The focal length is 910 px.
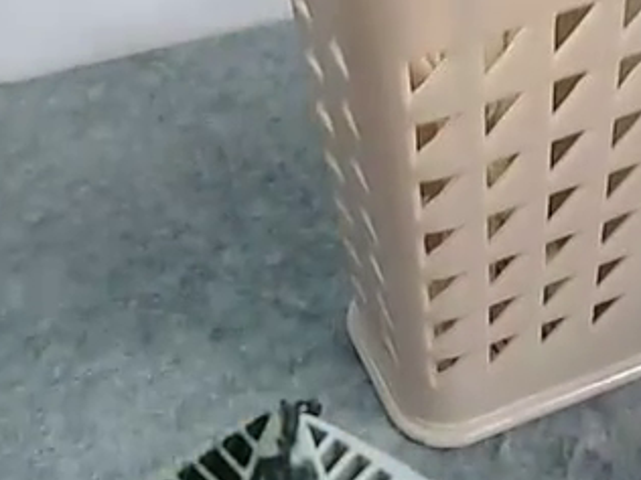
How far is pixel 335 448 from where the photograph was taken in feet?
0.401

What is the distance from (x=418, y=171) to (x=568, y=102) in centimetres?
3.5

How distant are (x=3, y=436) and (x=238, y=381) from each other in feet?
0.258

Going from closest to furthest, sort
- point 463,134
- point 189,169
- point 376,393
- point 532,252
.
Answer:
1. point 463,134
2. point 532,252
3. point 376,393
4. point 189,169

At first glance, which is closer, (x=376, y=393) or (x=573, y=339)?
(x=573, y=339)

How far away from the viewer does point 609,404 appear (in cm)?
26.8

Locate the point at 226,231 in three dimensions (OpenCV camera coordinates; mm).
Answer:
(-37, -3, 357)

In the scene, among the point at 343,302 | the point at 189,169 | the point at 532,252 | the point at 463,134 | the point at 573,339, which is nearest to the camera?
the point at 463,134

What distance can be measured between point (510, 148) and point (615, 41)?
0.030 m

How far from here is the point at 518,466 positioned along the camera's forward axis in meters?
0.257

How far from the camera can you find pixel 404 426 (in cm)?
27.0

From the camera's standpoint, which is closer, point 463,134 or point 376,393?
point 463,134

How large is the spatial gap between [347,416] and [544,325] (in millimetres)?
69

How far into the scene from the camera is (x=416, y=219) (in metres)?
0.208

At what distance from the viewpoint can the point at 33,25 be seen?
0.461 m

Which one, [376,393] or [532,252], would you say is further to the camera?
[376,393]

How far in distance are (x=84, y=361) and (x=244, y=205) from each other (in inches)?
3.60

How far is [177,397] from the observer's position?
29.7 cm

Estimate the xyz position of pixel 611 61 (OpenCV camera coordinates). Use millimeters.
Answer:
(61, -37, 194)

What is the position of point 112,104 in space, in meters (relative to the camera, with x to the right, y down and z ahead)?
(-0.099, -0.065, 0.441)

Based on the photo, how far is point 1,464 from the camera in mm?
288

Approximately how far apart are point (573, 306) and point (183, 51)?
0.286 m

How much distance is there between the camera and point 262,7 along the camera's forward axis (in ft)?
1.553
